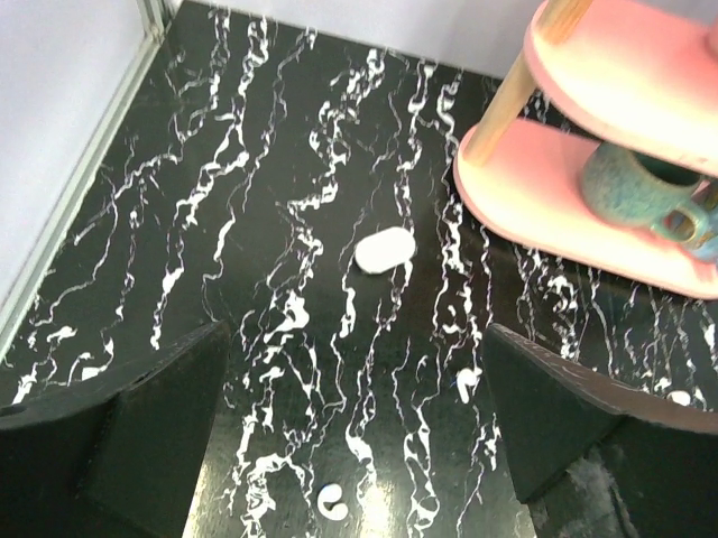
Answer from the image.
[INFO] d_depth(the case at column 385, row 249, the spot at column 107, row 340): 6.7 centimetres
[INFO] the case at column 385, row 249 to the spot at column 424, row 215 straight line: 8.1 centimetres
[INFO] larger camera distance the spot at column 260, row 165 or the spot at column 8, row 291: The spot at column 260, row 165
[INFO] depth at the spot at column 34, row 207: 42.0 centimetres
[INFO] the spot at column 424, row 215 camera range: 51.0 centimetres
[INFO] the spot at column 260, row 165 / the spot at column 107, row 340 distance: 24.2 centimetres
